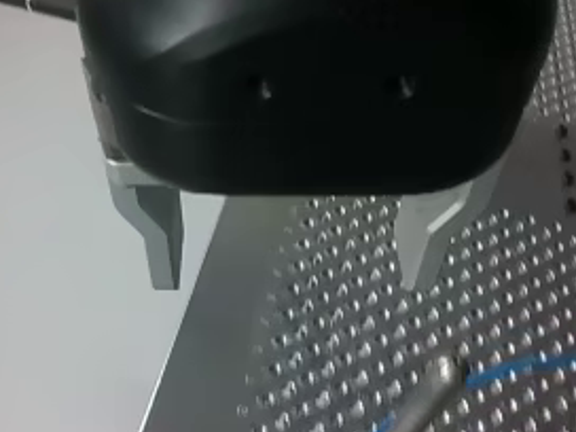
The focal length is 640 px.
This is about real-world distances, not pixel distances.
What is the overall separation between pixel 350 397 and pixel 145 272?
151 millimetres

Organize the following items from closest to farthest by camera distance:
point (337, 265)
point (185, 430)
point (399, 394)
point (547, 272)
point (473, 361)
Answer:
point (185, 430), point (399, 394), point (473, 361), point (337, 265), point (547, 272)

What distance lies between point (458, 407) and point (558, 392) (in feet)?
0.215

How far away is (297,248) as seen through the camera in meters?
0.442

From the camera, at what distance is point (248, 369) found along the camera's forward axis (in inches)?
14.73

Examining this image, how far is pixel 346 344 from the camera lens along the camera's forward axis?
39.7 centimetres

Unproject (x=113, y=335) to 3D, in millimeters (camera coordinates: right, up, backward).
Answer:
(-104, -71, -375)

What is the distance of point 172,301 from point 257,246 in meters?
0.072

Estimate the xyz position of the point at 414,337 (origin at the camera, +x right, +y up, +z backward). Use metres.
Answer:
(0.079, -0.077, -0.409)

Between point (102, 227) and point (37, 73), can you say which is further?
point (37, 73)

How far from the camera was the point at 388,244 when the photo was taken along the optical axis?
45.9 centimetres

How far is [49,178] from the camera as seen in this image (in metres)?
0.450

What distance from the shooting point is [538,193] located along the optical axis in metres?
0.522

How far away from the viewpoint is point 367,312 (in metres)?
0.416

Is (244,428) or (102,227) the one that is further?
(102,227)

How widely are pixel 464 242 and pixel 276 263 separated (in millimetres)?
142

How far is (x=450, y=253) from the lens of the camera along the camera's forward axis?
0.463m
